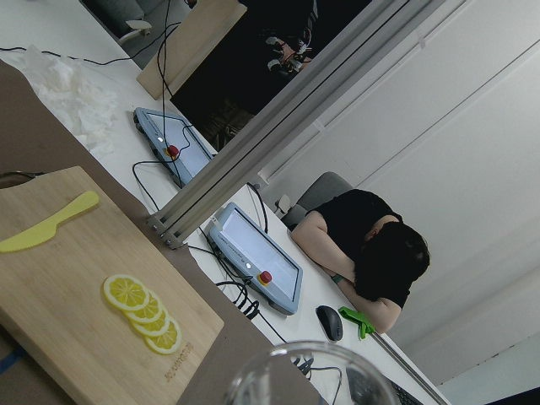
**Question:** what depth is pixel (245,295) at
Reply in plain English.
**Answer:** About 83cm.

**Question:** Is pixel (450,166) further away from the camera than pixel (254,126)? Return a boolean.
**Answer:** true

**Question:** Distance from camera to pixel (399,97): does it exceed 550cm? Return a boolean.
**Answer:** false

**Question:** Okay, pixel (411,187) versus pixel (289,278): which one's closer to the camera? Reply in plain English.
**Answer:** The nearer one is pixel (289,278).

